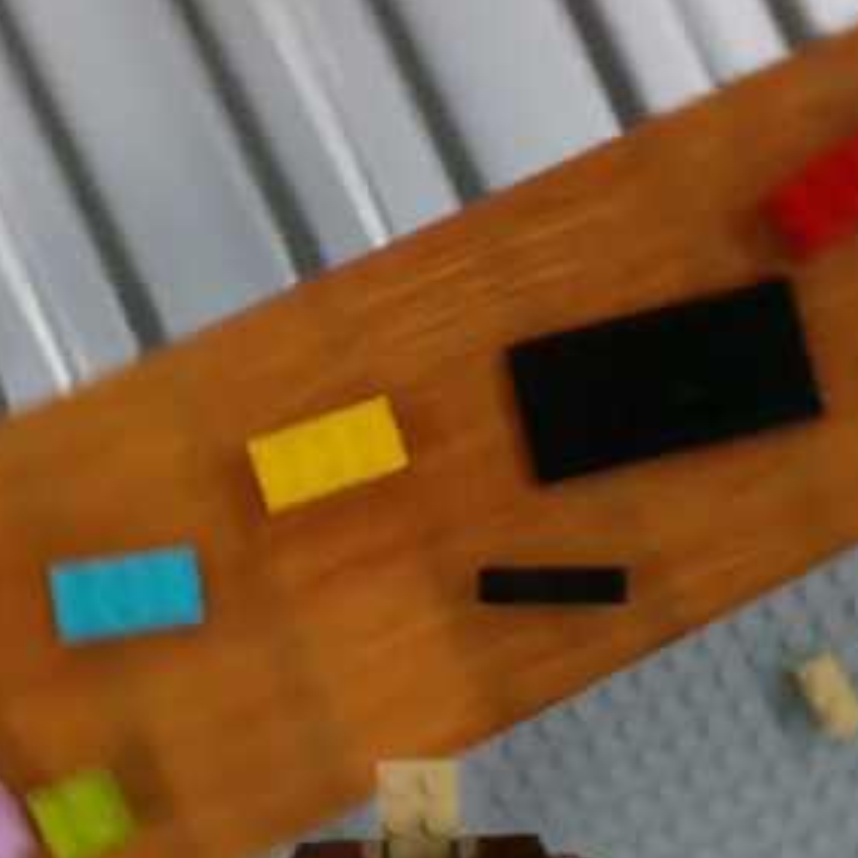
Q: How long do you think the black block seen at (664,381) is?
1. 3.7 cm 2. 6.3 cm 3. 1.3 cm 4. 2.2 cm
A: 2.
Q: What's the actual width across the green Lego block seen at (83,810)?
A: 1.9 cm.
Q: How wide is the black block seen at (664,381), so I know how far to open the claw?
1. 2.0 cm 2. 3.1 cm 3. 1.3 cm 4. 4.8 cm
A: 2.
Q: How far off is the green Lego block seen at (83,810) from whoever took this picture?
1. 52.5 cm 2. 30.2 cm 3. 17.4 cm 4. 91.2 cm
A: 2.
